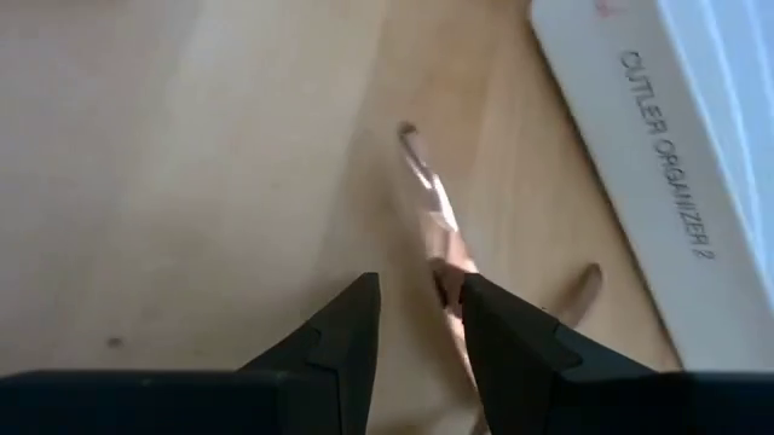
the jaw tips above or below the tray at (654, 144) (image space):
below
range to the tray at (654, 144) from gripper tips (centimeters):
10.8
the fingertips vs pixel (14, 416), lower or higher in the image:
higher
